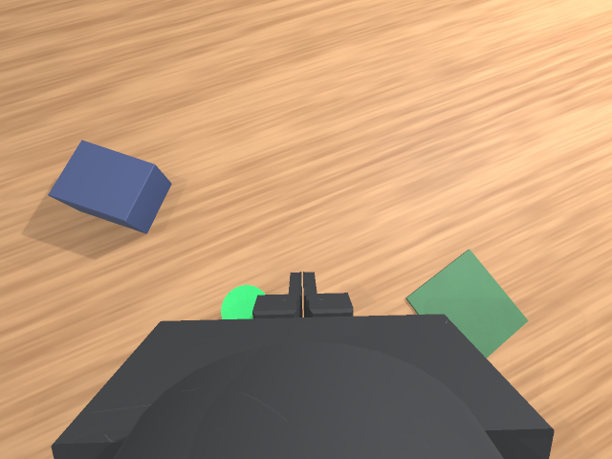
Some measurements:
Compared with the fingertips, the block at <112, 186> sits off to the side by 118 millimetres to the left.
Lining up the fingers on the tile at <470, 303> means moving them 119 millimetres to the right and 38 millimetres down.
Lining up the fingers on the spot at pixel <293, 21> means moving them 7 millimetres to the left and 183 millimetres up.
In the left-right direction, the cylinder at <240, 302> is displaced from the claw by 31 millimetres to the left.
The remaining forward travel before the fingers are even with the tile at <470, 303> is 59 millimetres.
